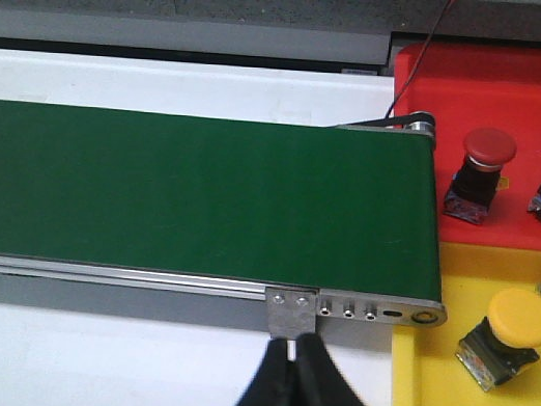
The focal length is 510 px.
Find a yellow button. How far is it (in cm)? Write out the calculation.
Location: (522, 321)
Opposite edges: (521, 289), (521, 347)
Apparent span = 347 - 289 = 58 px
Physical span: about 3.5 cm
Distance from the camera = focal length * physical span / apparent span = 510 * 3.5 / 58 = 30.8 cm
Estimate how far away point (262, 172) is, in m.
0.38
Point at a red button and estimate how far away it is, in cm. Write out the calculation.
Location: (490, 145)
Opposite edges: (464, 146), (515, 146)
Apparent span = 515 - 464 = 51 px
Physical span: about 3.6 cm
Distance from the camera = focal length * physical span / apparent span = 510 * 3.6 / 51 = 36.0 cm
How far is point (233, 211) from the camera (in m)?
0.36
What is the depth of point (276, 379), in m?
0.09
